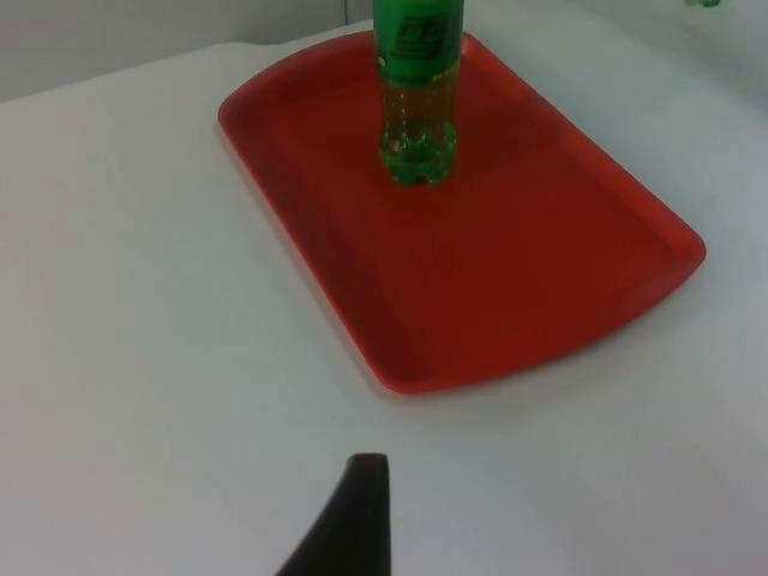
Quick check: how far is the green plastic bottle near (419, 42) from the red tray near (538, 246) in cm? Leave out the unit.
17

